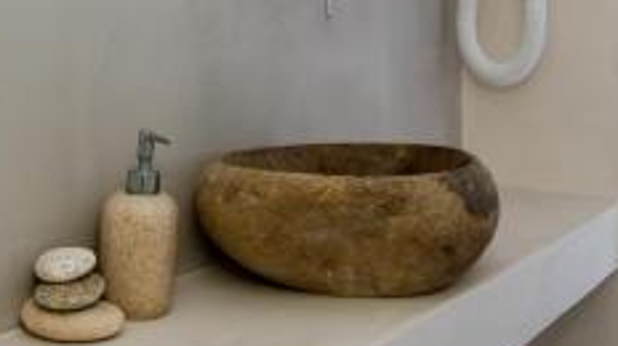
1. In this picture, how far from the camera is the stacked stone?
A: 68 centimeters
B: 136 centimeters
B
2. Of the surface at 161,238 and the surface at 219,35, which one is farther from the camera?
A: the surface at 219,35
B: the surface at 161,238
A
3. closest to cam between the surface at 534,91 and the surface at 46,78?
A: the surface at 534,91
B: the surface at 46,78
B
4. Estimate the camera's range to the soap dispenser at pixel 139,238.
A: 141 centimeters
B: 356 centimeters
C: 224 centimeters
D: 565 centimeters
A
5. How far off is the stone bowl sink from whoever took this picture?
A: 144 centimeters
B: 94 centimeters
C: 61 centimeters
A
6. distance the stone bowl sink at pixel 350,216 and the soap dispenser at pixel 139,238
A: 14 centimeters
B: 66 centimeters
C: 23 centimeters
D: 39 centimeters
C
